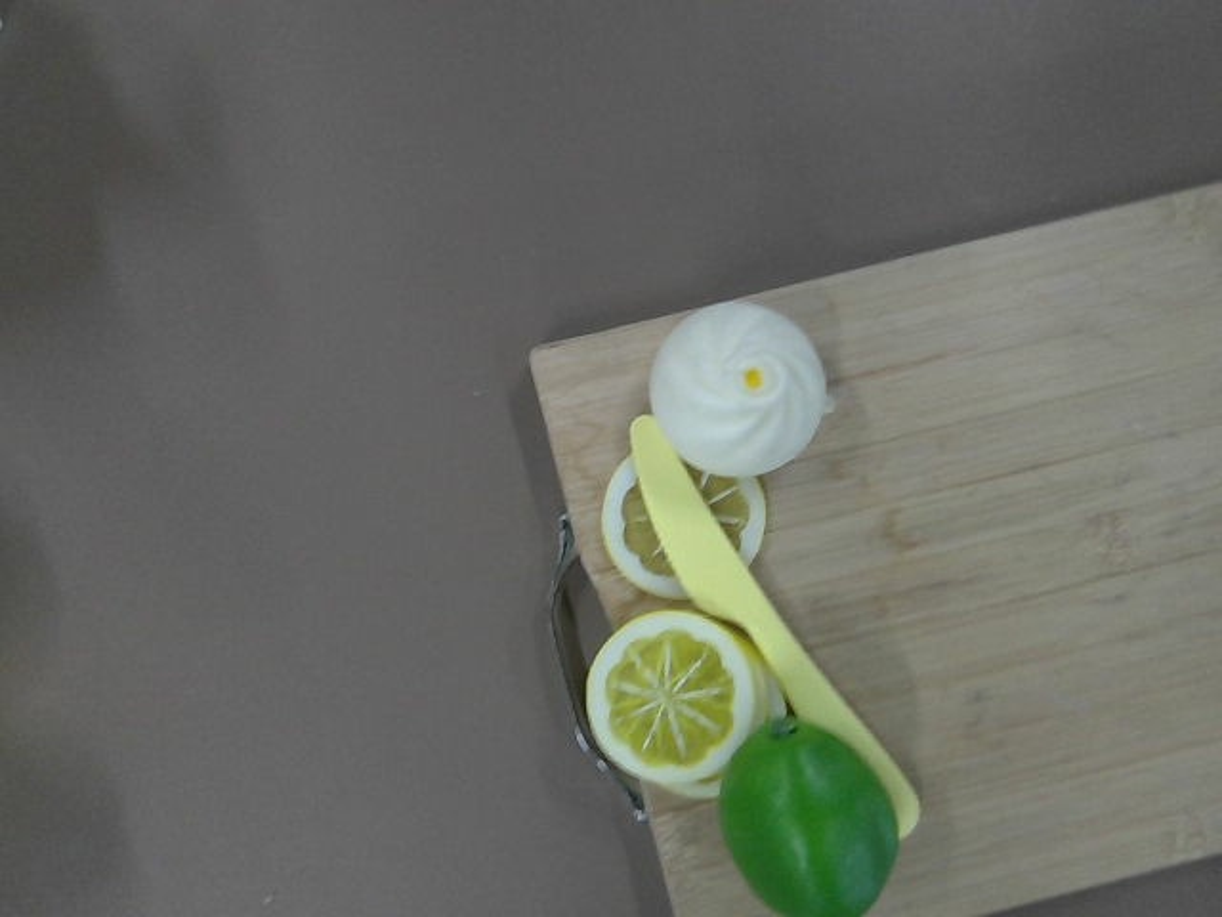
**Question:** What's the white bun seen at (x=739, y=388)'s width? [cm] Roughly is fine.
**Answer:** 6 centimetres

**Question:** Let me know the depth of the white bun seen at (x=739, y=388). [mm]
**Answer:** 283 millimetres

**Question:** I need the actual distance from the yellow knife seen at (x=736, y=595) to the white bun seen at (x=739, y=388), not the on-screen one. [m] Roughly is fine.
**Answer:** 0.08 metres

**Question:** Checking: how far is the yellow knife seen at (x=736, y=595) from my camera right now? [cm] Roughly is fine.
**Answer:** 31 centimetres

